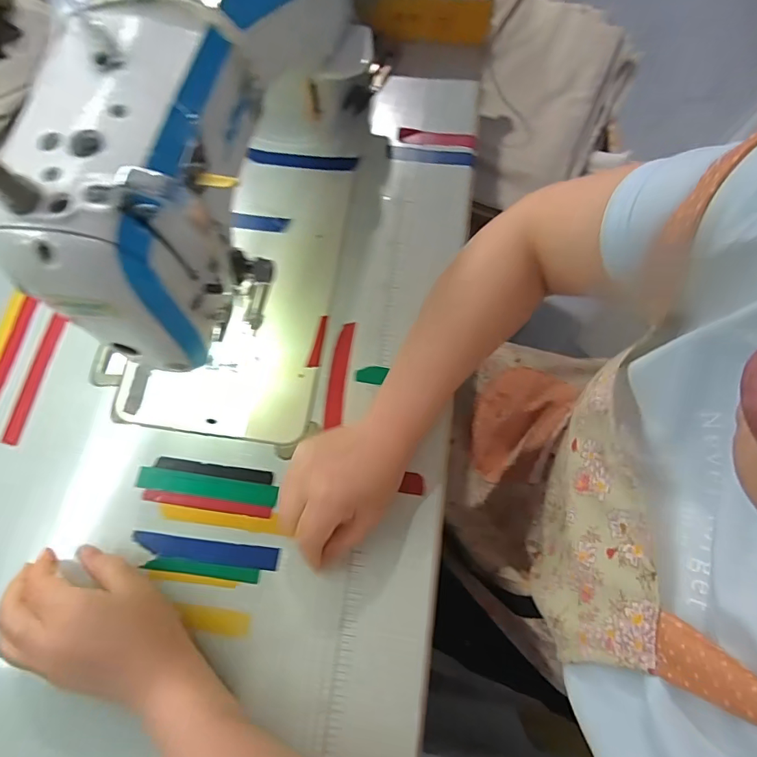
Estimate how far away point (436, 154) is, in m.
0.490
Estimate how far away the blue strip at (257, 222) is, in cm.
47.4
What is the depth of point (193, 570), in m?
0.370
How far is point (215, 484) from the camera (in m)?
0.389
